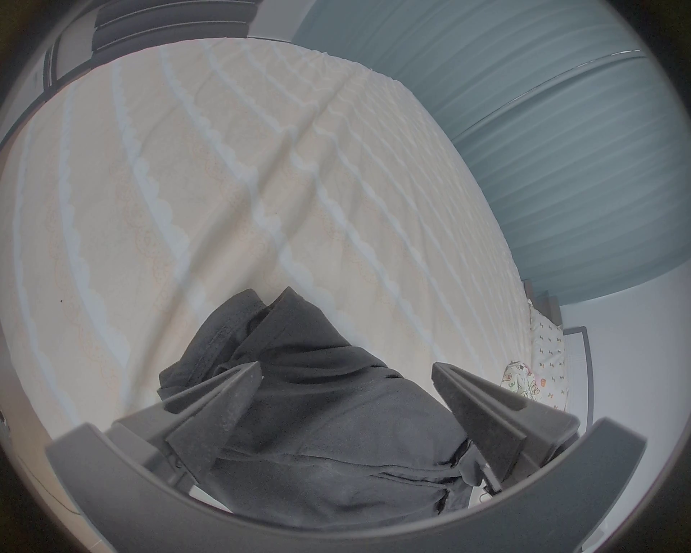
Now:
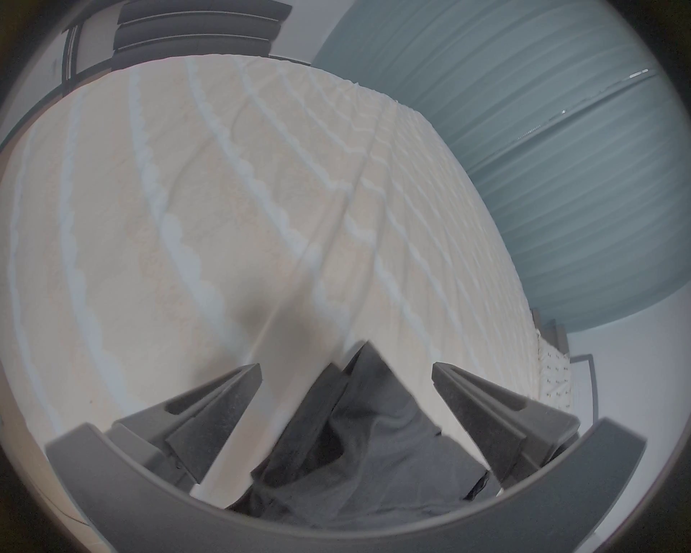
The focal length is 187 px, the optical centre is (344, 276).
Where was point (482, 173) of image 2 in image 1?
[468, 140]
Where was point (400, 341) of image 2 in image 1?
[345, 263]
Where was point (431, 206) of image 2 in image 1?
[396, 157]
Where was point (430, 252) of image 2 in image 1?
[389, 193]
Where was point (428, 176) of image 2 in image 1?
[397, 132]
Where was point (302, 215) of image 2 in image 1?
[248, 152]
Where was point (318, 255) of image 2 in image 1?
[257, 178]
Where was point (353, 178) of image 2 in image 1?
[301, 124]
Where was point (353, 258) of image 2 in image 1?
[293, 184]
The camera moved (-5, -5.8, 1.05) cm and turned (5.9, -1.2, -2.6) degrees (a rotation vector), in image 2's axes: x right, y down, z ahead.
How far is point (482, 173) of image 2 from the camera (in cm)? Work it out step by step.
In image 1: (468, 140)
Lens distortion: too large to triangulate
Depth ~ 96.8 cm
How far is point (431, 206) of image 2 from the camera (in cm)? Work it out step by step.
In image 1: (396, 157)
Lens distortion: too large to triangulate
Depth ~ 32.6 cm
